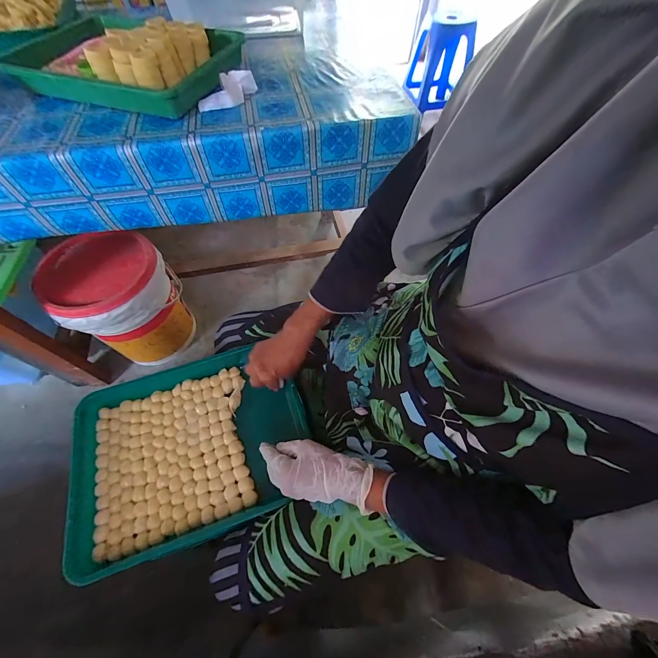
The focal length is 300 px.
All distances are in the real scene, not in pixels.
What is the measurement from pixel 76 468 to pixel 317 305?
18.04 inches

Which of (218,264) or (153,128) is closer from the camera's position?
(153,128)

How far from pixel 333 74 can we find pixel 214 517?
0.79 metres

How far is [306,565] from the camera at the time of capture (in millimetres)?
382

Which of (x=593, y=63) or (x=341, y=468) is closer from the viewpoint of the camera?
(x=593, y=63)

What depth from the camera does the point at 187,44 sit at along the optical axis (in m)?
0.52

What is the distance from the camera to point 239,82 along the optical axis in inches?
19.60

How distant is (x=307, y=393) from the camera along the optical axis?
2.025 feet

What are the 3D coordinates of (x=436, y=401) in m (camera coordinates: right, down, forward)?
(0.123, 0.083, 0.342)

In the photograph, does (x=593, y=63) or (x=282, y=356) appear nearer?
(x=593, y=63)

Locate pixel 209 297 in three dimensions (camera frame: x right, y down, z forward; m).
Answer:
(-0.465, -0.121, 1.162)

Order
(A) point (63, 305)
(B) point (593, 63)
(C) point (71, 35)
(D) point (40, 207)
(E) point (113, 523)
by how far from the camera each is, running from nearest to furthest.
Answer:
(B) point (593, 63), (E) point (113, 523), (D) point (40, 207), (C) point (71, 35), (A) point (63, 305)

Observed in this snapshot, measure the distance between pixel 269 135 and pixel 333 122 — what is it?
0.347 feet

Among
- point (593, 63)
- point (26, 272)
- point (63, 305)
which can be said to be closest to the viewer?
point (593, 63)

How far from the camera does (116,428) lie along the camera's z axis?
50.5cm

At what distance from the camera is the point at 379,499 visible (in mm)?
356

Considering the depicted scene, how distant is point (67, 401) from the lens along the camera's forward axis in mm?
1007

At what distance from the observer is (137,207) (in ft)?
1.70

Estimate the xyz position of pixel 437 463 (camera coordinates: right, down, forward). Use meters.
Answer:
(0.137, 0.170, 0.378)

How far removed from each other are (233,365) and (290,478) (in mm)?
251

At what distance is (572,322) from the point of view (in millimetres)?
172

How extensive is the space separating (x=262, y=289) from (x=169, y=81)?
75.3 cm

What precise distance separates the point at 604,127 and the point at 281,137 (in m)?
0.45
